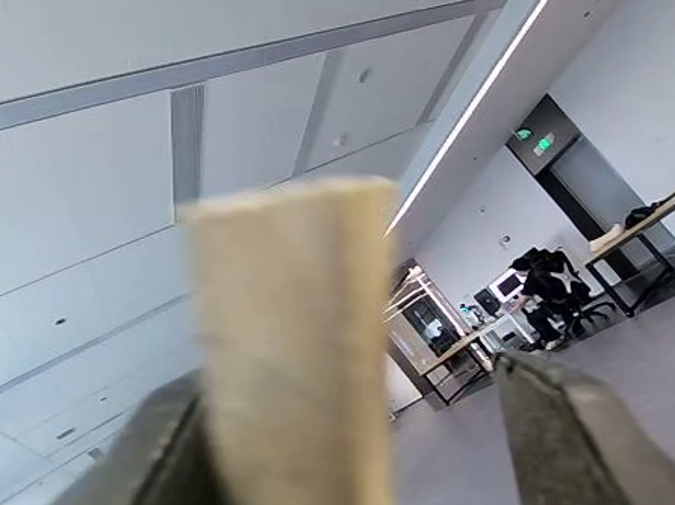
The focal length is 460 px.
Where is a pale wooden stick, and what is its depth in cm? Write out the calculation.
Location: (291, 260)
Edges: (208, 408), (385, 408)
Size in pixels = 385 − 208 = 177 px
Actual size ≈ 2.7 cm
Depth = focal length × actual size / size in pixels = 460 × 2.7 / 177 = 7.0 cm
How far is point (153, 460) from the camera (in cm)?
6.5
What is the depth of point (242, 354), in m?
0.067
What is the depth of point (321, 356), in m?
0.066
